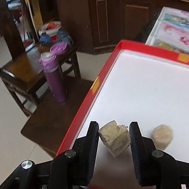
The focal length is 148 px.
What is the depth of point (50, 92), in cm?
64.1
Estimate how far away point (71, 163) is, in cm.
7.2
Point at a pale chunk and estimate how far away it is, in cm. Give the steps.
Location: (115, 138)
Edges: (104, 145), (126, 128)
Apparent size = √((126 - 104)² + (145 - 128)²) = 28 px
Real size ≈ 2.1 cm
Depth = focal length · real size / apparent size = 148 · 2.1 / 28 = 11.1 cm
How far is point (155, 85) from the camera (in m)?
0.242
